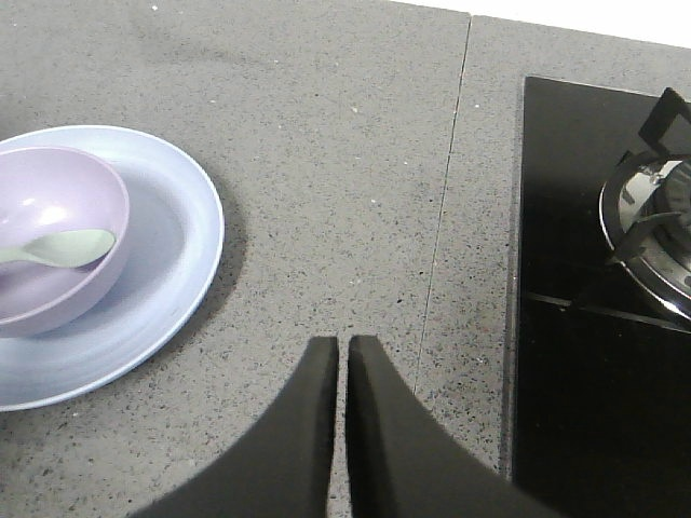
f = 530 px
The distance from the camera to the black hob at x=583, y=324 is 35.6 centimetres.
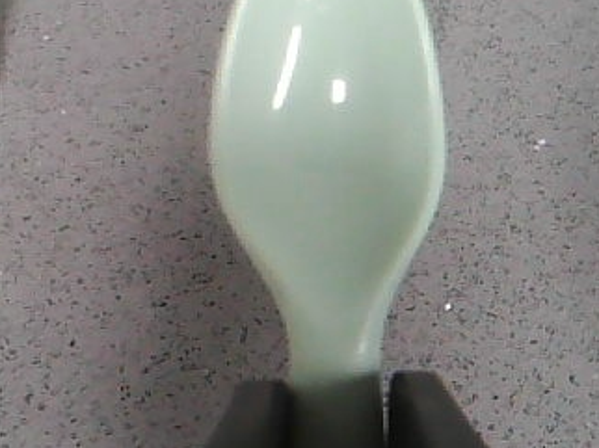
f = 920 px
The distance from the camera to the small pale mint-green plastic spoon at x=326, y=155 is 13.8 centimetres.
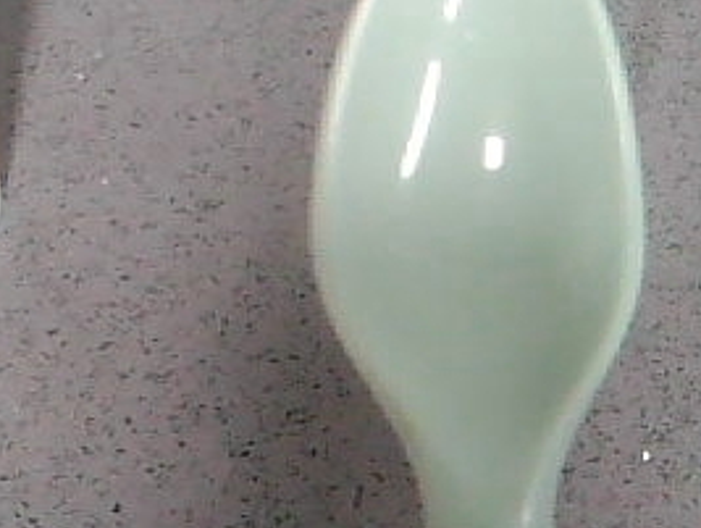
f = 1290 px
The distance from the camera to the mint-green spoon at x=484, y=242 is 14.1 centimetres.
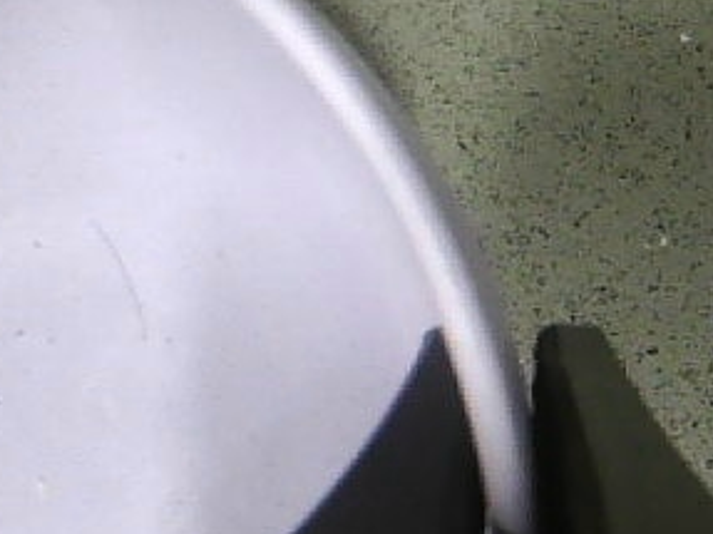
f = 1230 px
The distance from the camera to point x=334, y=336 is 14.6 centimetres.
